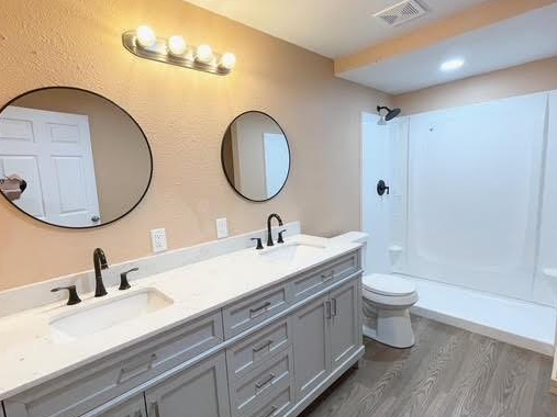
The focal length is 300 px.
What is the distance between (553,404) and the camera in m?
1.70

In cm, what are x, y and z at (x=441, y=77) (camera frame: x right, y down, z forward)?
(147, -119, 279)

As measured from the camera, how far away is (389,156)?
3399 mm

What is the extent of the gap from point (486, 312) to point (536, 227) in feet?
2.82

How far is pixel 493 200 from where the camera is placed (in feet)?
9.36

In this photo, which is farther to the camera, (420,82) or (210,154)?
(420,82)

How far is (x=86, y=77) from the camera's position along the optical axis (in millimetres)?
1327

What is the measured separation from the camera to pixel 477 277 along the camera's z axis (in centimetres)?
301

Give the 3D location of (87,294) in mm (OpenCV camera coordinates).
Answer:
(-856, 386, 1316)

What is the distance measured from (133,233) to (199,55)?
3.30 ft

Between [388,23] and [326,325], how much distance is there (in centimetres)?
192

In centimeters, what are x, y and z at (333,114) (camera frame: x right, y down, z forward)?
(47, -80, 259)

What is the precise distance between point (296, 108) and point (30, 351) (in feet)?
6.63

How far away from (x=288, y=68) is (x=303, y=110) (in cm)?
32

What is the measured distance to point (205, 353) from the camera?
1149mm

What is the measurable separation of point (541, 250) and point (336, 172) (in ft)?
6.20

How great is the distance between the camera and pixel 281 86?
2.15m

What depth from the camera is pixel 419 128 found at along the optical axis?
322cm

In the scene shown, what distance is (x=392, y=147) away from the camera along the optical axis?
3419 millimetres

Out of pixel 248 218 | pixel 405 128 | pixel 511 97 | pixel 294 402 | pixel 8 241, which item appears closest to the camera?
pixel 8 241

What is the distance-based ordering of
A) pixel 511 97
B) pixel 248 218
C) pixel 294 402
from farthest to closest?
pixel 511 97 > pixel 248 218 > pixel 294 402

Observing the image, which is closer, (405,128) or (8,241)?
(8,241)

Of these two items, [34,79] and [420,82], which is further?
[420,82]
